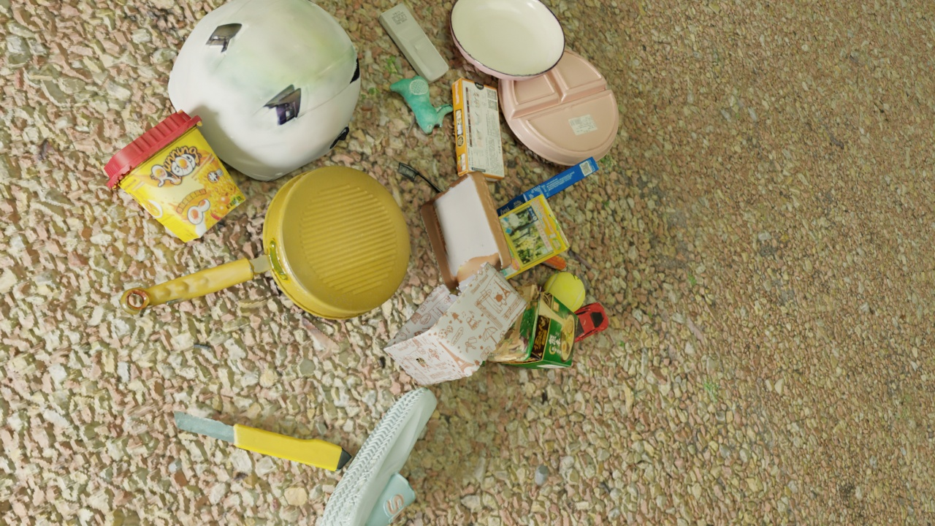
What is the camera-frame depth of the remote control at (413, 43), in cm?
102.8
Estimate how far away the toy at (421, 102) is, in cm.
101.2
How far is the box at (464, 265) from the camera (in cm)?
88.7
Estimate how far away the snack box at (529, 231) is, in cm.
97.3
